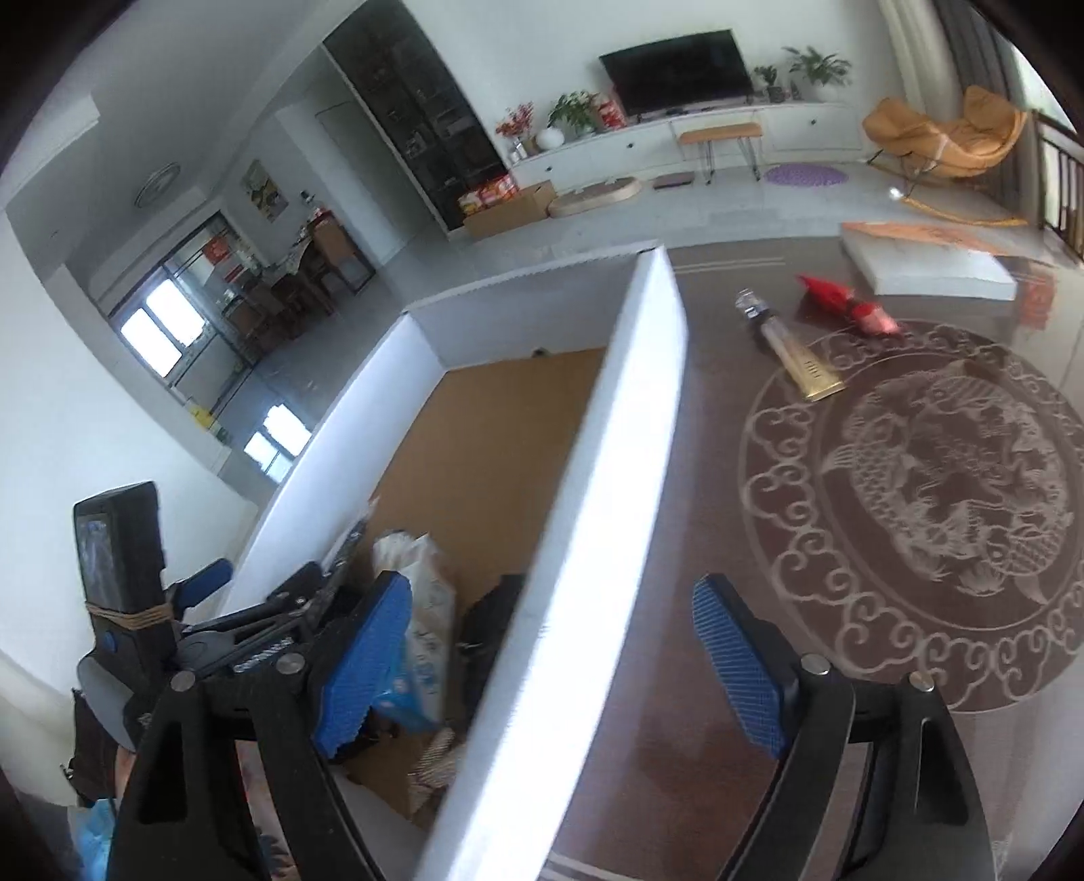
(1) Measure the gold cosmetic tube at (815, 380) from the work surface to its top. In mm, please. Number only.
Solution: 18
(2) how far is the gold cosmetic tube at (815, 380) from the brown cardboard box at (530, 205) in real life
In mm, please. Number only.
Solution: 2718
